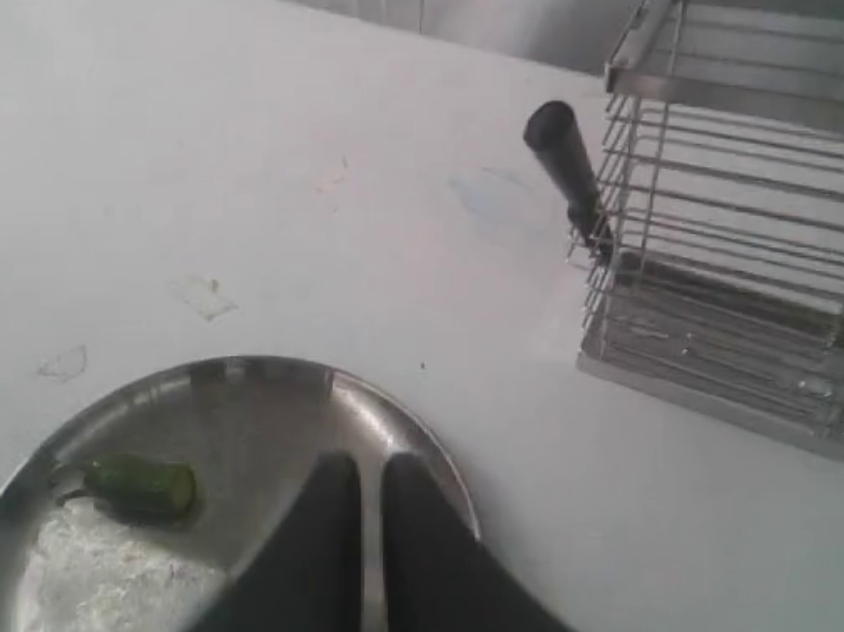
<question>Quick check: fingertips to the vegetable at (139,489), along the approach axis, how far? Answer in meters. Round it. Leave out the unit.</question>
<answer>0.28</answer>
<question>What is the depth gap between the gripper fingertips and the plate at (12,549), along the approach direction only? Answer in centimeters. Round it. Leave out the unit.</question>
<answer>26</answer>
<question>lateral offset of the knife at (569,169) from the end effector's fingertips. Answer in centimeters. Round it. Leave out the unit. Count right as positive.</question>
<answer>10</answer>
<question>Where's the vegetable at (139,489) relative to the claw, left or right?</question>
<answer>left</answer>
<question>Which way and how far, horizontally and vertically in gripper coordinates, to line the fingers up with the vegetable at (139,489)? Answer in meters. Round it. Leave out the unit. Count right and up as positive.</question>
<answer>[-0.12, -0.19]</answer>
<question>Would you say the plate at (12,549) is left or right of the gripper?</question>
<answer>left</answer>
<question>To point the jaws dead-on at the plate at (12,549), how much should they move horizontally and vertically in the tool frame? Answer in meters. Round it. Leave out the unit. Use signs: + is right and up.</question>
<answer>[-0.18, -0.20]</answer>
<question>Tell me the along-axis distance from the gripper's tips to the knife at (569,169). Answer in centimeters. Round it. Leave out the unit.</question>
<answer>28</answer>
